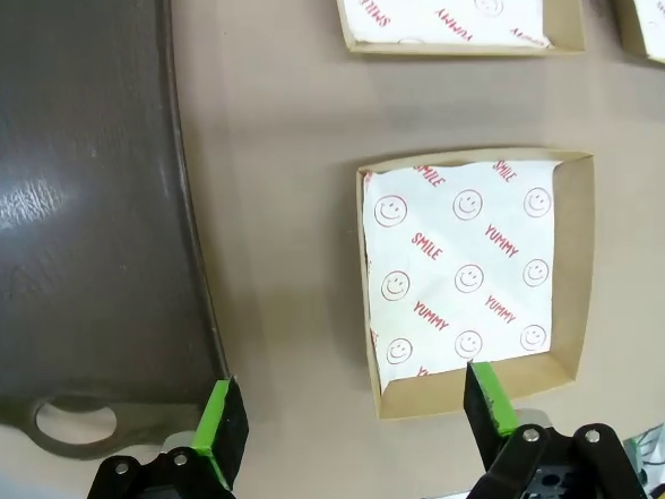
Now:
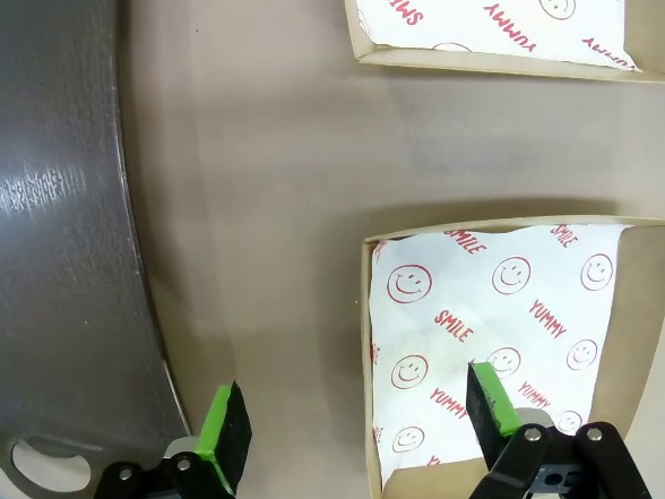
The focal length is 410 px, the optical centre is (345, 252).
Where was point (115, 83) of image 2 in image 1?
[163, 68]
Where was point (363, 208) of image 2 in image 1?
[353, 156]
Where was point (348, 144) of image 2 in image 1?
[341, 110]
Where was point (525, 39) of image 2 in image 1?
[465, 32]
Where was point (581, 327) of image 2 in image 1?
[531, 248]
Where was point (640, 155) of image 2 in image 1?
[562, 111]
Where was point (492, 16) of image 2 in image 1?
[440, 17]
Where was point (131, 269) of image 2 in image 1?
[172, 214]
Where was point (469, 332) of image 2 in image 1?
[440, 251]
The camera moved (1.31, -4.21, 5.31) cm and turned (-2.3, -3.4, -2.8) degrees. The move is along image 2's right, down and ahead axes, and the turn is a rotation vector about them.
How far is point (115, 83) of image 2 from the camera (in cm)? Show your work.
In image 1: (163, 68)
Lens distortion: too large to triangulate
Estimated depth ≈ 14.2 cm
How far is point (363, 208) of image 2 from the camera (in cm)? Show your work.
In image 1: (353, 156)
Lens distortion: small
With the camera's turn undone = (353, 156) rotated by (2.3, 3.4, 2.8) degrees = (383, 139)
Shift in y = 139 − 208 = -69 px
Pixels from centre = 139 − 252 = -113 px
Depth = (focal length × move down − pixels from centre × move ahead) / shift = (410 × (-4.21) − (-113) × 5.31) / (-69) = (-1726.1 − (-600.03)) / (-69) = -1126.07 / (-69) = 16.3 cm
